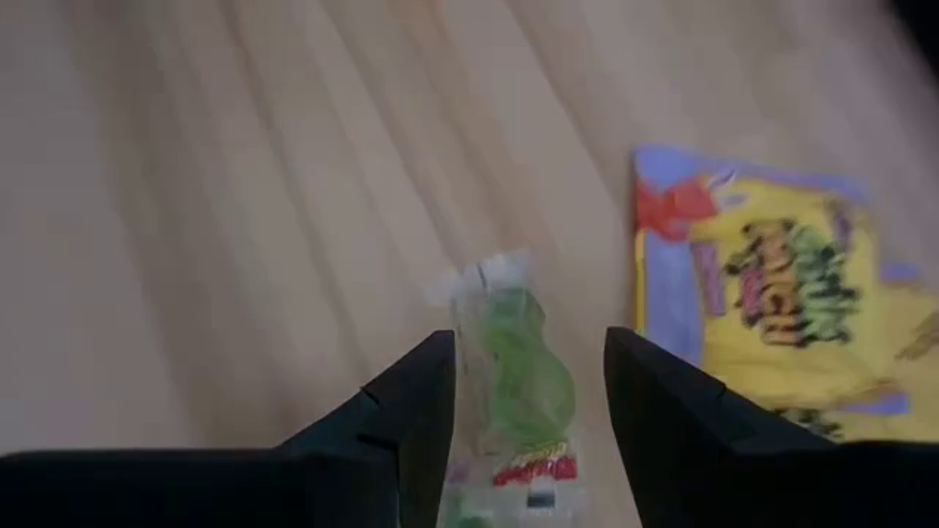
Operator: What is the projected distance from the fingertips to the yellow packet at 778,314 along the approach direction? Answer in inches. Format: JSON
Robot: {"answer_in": 1.2}
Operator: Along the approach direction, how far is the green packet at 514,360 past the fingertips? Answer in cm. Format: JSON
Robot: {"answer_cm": 2.8}
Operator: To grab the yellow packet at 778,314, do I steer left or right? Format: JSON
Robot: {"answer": "right"}
